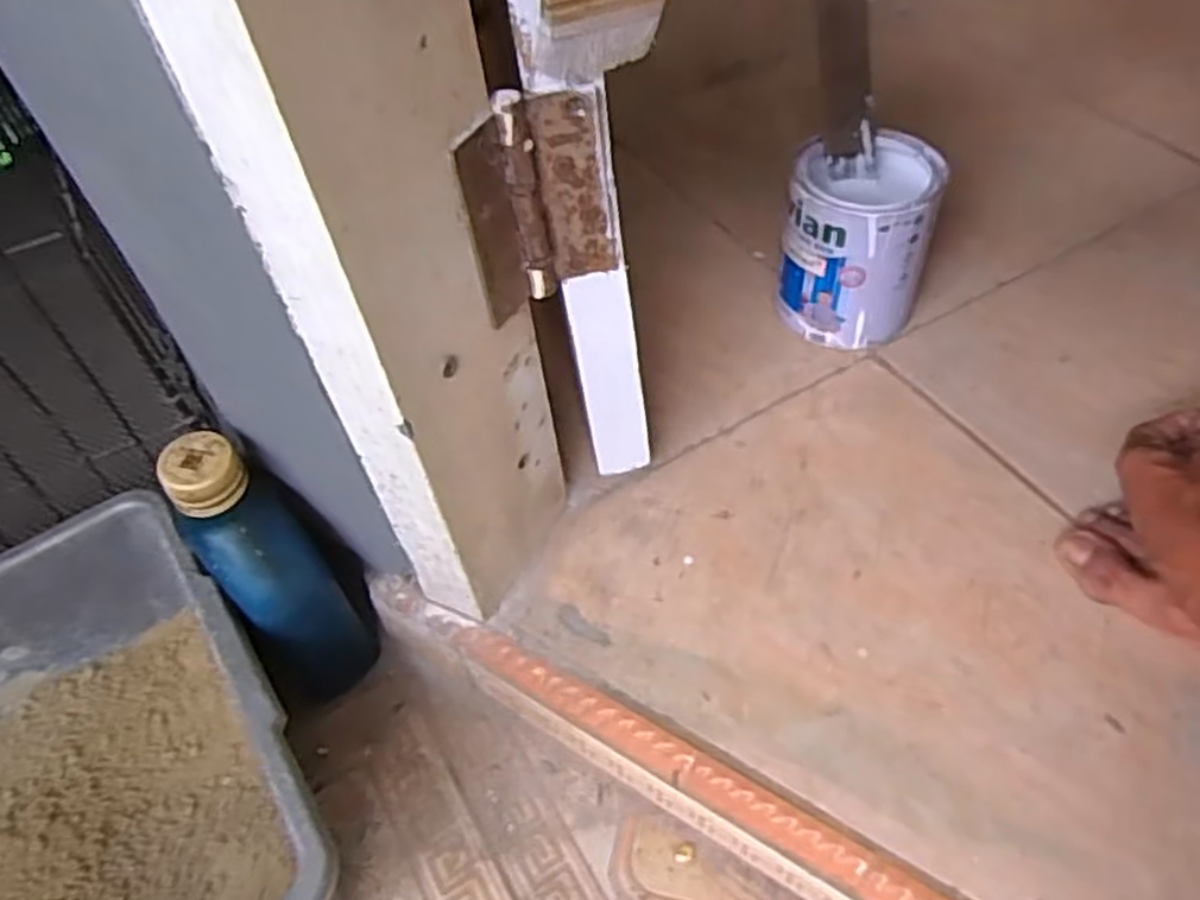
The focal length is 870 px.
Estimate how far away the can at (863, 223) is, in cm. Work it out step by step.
Opposite edges: (884, 128), (823, 347)
True size ≈ 16.7 cm
Size in the image = √((884 - 823)² + (347 - 128)²) = 227 px
Depth = focal length · true size / size in the image = 870 · 16.7 / 227 = 64.0 cm
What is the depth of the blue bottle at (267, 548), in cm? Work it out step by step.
Opposite edges: (177, 438), (352, 688)
True size ≈ 18.6 cm
Size in the image = √((352 - 177)² + (688 - 438)²) = 305 px
Depth = focal length · true size / size in the image = 870 · 18.6 / 305 = 53.1 cm
